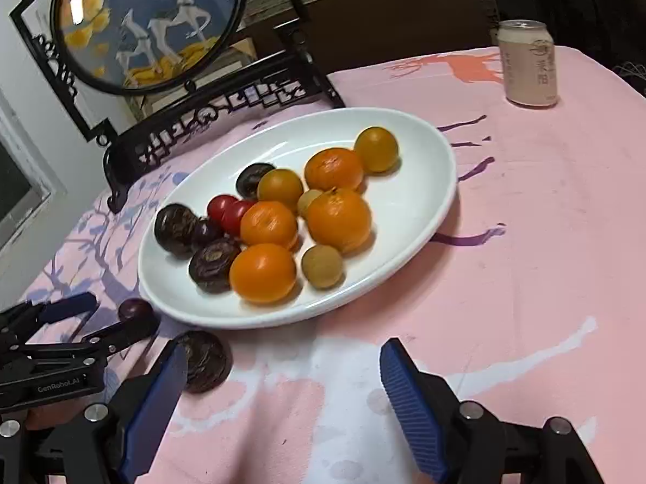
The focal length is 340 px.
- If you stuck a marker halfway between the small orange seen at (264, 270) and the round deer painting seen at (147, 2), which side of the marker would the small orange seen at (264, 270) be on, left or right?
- right
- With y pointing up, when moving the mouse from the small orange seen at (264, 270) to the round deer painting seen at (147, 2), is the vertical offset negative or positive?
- positive
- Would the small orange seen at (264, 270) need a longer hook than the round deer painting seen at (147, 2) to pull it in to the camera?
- no
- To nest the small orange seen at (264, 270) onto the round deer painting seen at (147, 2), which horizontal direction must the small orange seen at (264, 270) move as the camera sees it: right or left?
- left
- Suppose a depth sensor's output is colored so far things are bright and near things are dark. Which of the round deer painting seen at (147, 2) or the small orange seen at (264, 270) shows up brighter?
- the round deer painting
